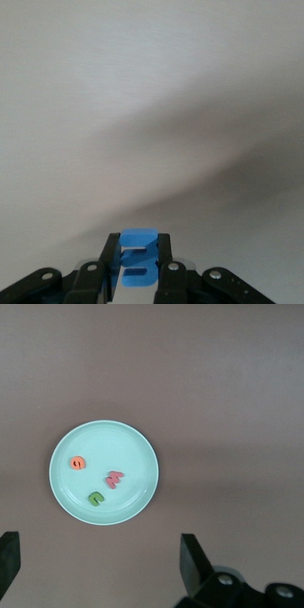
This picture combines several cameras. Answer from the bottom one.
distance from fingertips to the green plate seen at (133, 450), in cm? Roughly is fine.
35
